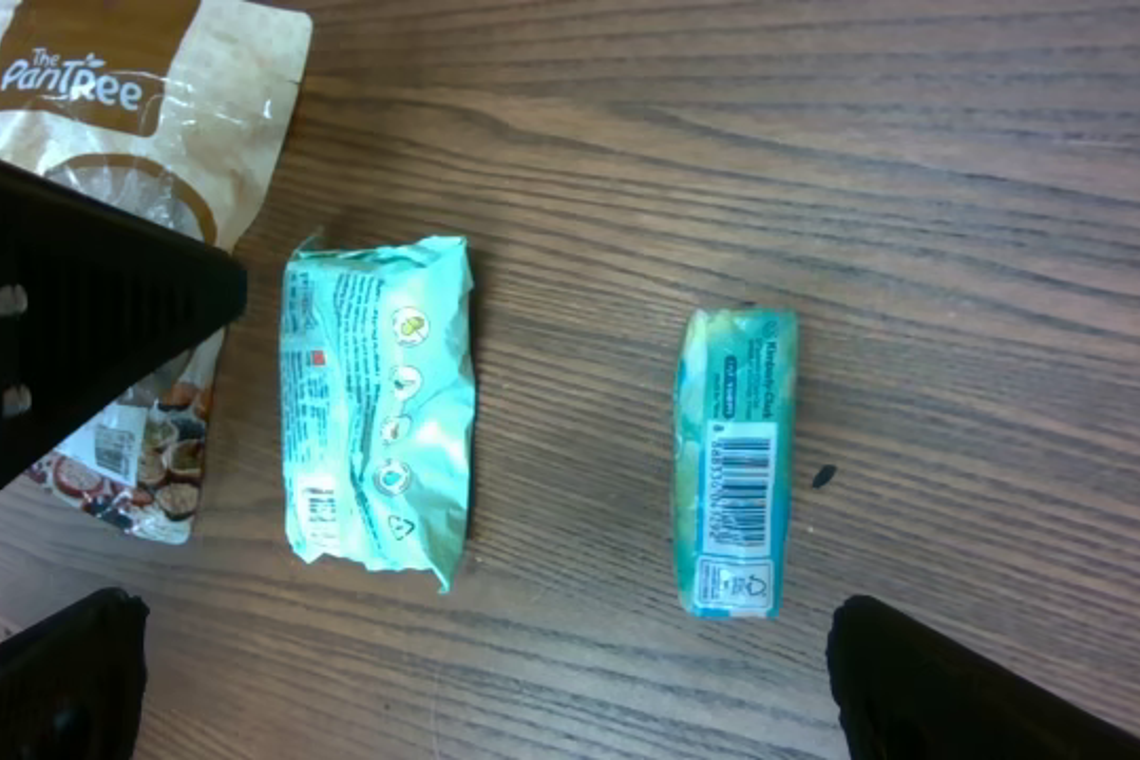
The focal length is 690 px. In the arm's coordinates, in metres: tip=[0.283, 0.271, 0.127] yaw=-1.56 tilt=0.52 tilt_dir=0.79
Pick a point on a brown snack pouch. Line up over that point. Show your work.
Brown snack pouch: pixel (121, 93)
Going straight down, the gripper lands at: (659, 460)
Offset right in the image ≈ -0.192 m
Offset up in the image ≈ 0.126 m
Image right, in the arm's axes = (cos(yaw), sin(yaw)) = (cos(-1.56), sin(-1.56)) = (0.011, -1.000)
Image up, in the arm's axes = (-sin(yaw), cos(yaw)) = (1.000, 0.011)
Move = offset right * image right + offset up * image up = -0.192 * (0.011, -1.000) + 0.126 * (1.000, 0.011) = (0.124, 0.193) m
Target = tip + move = (0.283, 0.271) + (0.124, 0.193) = (0.407, 0.464) m
Length of the move = sqrt(0.124^2 + 0.193^2) = 0.229 m
Lined up already (within 0.02 m)? 0.229 >= 0.02, so no
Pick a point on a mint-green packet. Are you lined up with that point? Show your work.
Mint-green packet: pixel (742, 347)
Going straight down, the gripper lands at: (659, 460)
Offset right in the image ≈ 0.026 m
Offset up in the image ≈ 0.038 m
Image right, in the arm's axes = (cos(yaw), sin(yaw)) = (cos(-1.56), sin(-1.56)) = (0.011, -1.000)
Image up, in the arm's axes = (-sin(yaw), cos(yaw)) = (1.000, 0.011)
Move = offset right * image right + offset up * image up = 0.026 * (0.011, -1.000) + 0.038 * (1.000, 0.011) = (0.038, -0.026) m
Target = tip + move = (0.283, 0.271) + (0.038, -0.026) = (0.321, 0.245) m
Length of the move = sqrt(0.038^2 + (-0.026)^2) = 0.046 m
Lined up (within 0.02 m)? 0.046 >= 0.02, so no
